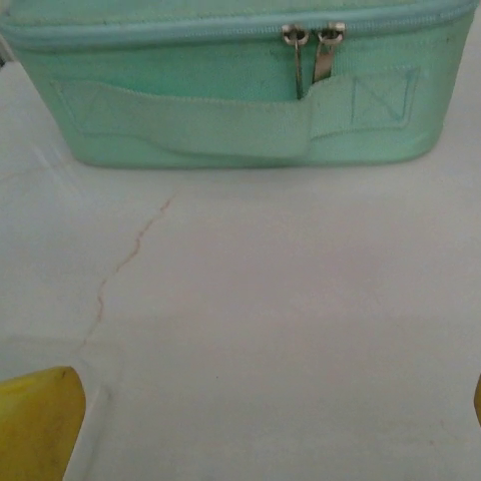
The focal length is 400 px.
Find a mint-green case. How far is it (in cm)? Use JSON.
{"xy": [241, 90], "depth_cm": 19.7}
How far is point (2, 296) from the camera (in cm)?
19.8
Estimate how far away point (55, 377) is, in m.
0.09
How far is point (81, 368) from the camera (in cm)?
16.7
